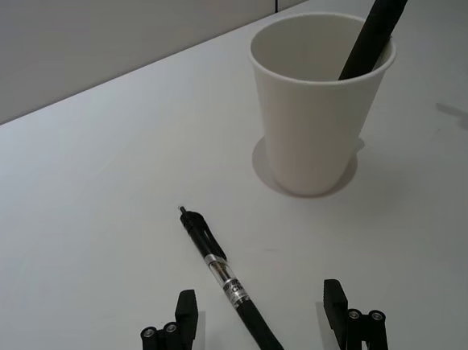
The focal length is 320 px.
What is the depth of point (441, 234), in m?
0.258
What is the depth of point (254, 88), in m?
0.384
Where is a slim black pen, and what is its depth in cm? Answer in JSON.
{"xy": [229, 282], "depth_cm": 21.8}
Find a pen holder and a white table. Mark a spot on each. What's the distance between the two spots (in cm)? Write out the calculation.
Pen holder: at (321, 121), depth ≈ 20.0 cm
White table: at (84, 202), depth ≈ 27.2 cm
Gap across the image ≈ 19.4 cm
Depth gap = 27.2 - 20.0 = 7.2 cm
Total distance = √(gap across the image² + depth gap²) = √(19.4² + 7.2²) = 20.7 cm
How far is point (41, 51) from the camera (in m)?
0.340
